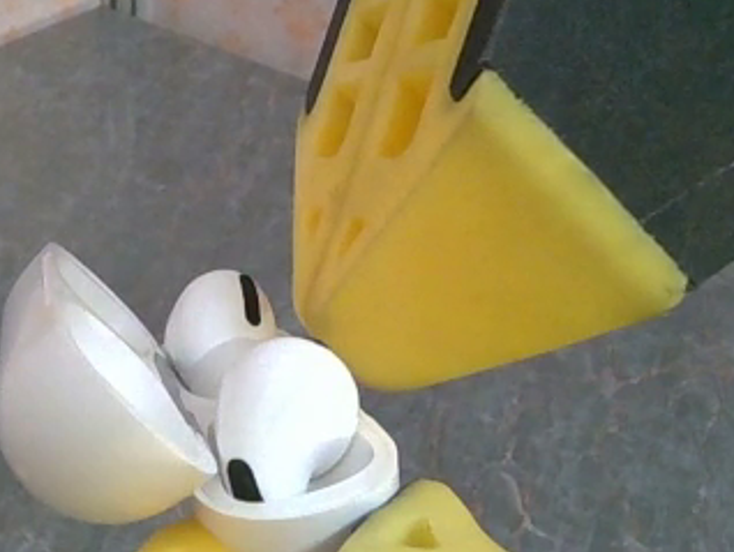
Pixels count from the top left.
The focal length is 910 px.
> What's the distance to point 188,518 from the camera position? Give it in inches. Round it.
3 in or so.
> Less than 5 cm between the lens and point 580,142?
no
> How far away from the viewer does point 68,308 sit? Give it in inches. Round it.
3 in, roughly.
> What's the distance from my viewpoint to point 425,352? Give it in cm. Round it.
11 cm, roughly.
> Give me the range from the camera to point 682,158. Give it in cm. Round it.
Approximately 10 cm.
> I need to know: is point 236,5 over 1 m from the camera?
no
